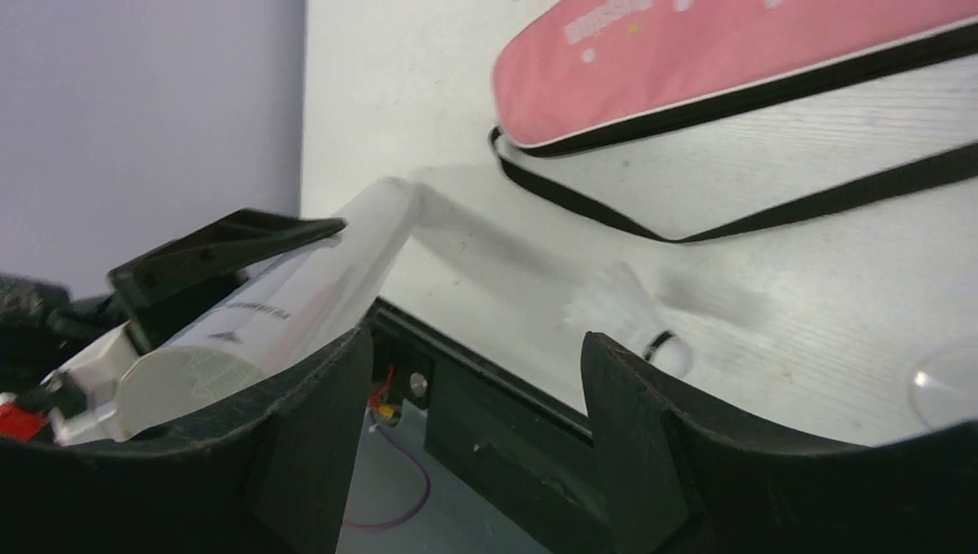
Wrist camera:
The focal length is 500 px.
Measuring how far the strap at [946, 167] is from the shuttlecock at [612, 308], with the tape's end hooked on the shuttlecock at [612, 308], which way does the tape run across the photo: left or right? right
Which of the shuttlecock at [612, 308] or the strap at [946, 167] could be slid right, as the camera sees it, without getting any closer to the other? the strap
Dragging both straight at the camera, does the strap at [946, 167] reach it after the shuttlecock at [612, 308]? no
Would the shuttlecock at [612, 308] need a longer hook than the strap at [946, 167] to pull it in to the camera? yes
